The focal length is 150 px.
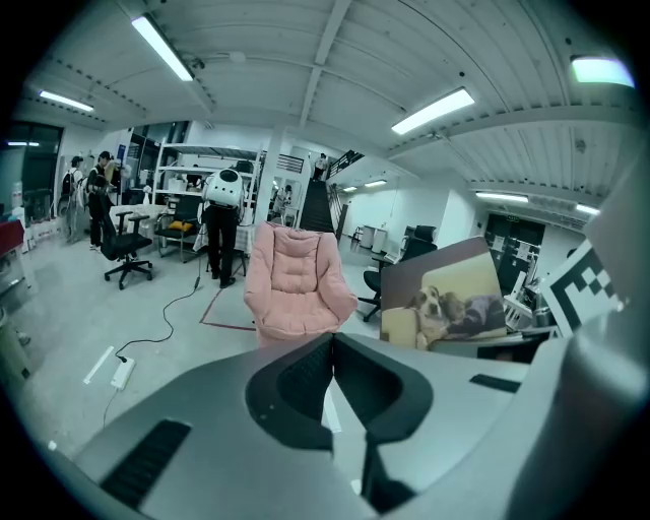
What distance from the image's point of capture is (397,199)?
4.27m

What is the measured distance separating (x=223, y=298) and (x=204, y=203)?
1099 mm

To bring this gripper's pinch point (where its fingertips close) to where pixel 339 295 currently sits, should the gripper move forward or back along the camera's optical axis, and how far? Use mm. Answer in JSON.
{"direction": "forward", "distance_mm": 763}

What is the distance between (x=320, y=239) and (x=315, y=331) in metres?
0.75

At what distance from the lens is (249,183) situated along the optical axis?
241.8cm

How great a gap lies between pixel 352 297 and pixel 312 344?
0.78 m

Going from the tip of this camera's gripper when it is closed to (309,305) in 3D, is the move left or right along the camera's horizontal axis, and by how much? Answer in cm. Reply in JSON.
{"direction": "left", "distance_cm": 12.2}

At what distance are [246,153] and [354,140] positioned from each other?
2187 mm

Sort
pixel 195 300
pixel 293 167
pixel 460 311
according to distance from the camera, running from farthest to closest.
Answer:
pixel 293 167 > pixel 195 300 > pixel 460 311

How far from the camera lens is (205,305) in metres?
1.21

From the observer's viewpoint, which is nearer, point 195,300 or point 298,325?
point 298,325

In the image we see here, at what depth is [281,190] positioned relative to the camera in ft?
16.01

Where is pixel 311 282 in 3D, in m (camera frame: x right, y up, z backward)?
(-0.116, -0.174, -1.127)

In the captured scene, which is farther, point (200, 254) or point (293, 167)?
point (293, 167)

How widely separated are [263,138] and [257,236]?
3951 millimetres

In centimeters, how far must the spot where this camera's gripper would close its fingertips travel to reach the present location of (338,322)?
78.2

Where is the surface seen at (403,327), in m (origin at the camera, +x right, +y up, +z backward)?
(0.105, -0.093, -0.188)

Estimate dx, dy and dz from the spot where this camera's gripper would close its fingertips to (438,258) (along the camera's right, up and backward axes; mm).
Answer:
(144, 55, -73)

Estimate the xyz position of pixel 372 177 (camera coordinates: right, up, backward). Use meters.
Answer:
(1.573, 2.869, -4.850)

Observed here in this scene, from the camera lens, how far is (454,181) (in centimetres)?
267.2

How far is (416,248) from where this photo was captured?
1.70m

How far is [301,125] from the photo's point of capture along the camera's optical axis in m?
2.37

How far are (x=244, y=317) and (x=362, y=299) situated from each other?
136.2cm

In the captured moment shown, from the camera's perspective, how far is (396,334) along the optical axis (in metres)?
0.19

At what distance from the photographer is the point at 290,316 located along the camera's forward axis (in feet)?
2.61

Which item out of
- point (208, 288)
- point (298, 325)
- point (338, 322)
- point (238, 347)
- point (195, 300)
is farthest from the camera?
point (208, 288)
